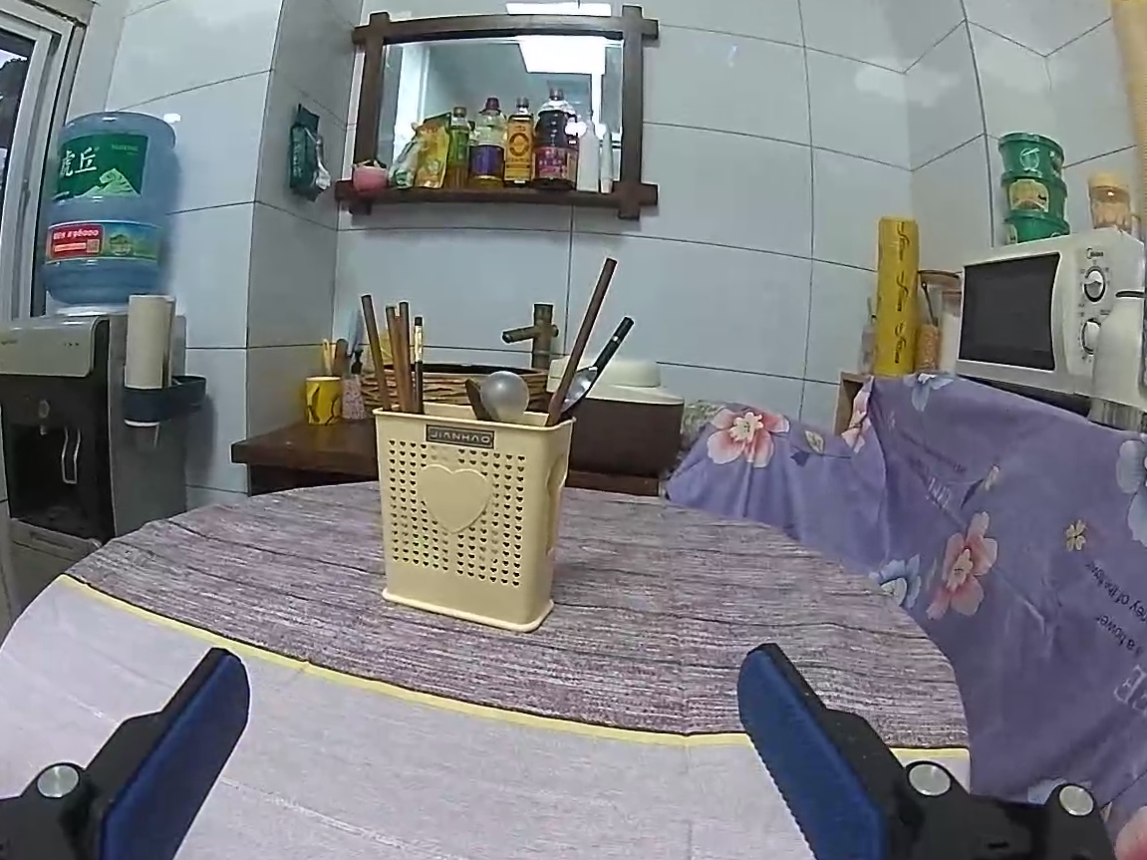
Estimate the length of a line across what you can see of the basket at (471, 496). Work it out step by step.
Actual span ≈ 13.7 cm
Opposite edges: (382, 507), (557, 525)
Span in the image = sqrt((557 - 382)^2 + (525 - 507)^2) = 176 px
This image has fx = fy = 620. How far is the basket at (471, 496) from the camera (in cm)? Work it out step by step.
Distance from the camera = focal length * actual span / span in the image = 620 * 13.7 / 176 = 48.3 cm
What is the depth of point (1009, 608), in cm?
54.6
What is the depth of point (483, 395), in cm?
46.2
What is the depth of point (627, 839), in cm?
24.2
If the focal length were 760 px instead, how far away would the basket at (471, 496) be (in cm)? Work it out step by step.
Distance from the camera = focal length * actual span / span in the image = 760 * 13.7 / 176 = 59.2 cm
